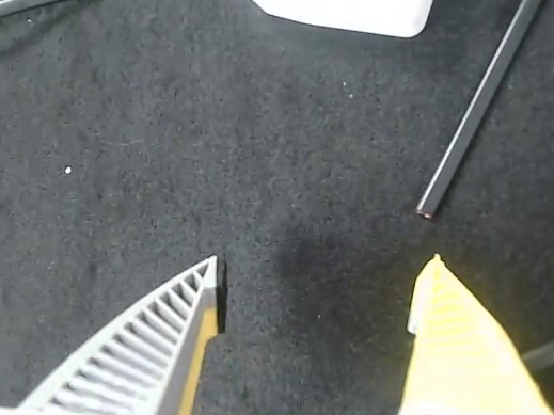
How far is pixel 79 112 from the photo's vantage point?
0.529ft

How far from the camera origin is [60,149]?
0.533 feet

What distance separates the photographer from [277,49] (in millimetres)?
145

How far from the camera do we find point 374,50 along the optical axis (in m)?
0.137

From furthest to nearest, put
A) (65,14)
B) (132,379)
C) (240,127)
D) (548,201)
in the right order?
1. (65,14)
2. (240,127)
3. (548,201)
4. (132,379)

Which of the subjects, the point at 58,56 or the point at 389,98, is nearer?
the point at 389,98

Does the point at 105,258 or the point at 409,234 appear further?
the point at 105,258

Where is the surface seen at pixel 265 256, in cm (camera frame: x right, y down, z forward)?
(-0.3, 1.4, 14.1)

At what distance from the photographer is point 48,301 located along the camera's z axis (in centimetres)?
15.9

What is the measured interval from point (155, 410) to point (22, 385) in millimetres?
106

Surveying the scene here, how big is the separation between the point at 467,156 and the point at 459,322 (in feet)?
0.157

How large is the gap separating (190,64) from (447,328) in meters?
0.106

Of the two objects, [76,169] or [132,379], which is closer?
[132,379]

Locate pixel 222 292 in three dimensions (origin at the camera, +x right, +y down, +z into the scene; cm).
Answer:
(-1.3, 2.0, 11.6)

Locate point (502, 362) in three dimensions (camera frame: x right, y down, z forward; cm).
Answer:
(4.0, 2.8, 9.1)

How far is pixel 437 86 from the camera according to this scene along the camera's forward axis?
132mm

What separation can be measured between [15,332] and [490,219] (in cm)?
15.2

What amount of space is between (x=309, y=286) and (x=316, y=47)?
6.9cm

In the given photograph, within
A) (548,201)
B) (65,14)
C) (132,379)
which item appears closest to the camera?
(132,379)

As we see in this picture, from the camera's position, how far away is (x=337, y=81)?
0.456ft

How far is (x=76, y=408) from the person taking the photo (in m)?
0.080

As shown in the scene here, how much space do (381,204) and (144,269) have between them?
0.075 metres

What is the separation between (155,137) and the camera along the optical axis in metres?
0.153
